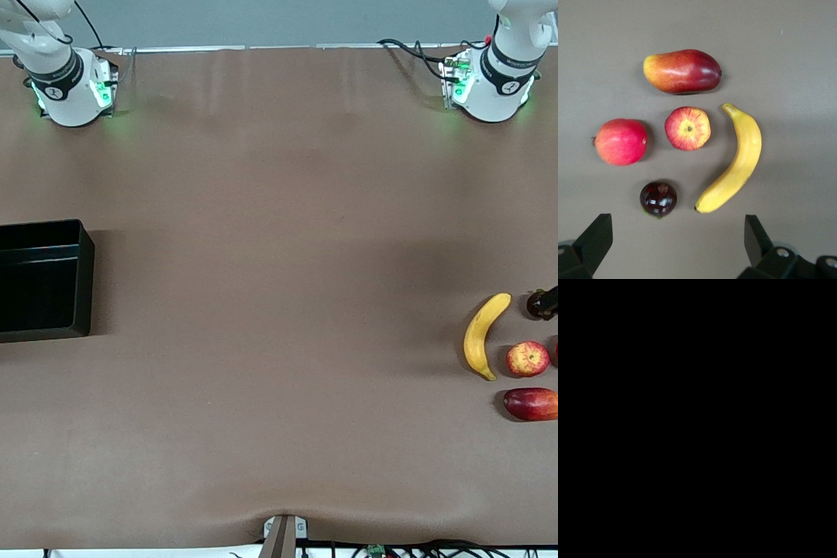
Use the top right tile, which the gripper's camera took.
fingertip-to-apple at (688, 128) lateral offset: 0.3 cm to the right
horizontal and vertical fingertip correction for the banana at (734, 163): 7.9 cm to the right and 0.9 cm up
hand-cam up/down offset from the tool axis to the long red-yellow fruit at (682, 71): 15.1 cm up
distance from fingertips to the small dark round fruit at (658, 199): 20.1 cm
the red-pink round fruit at (620, 141) position wrt fingertips: 9.5 cm to the left, 4.8 cm up and 17.0 cm forward
